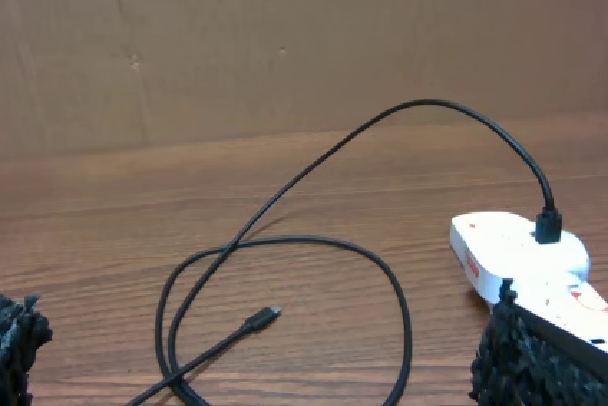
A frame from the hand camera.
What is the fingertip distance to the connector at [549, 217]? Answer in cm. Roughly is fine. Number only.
27
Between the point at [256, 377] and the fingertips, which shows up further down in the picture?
the point at [256, 377]
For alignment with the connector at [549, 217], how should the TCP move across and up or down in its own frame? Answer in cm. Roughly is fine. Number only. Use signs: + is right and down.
(18, 9)
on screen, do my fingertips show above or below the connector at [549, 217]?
below
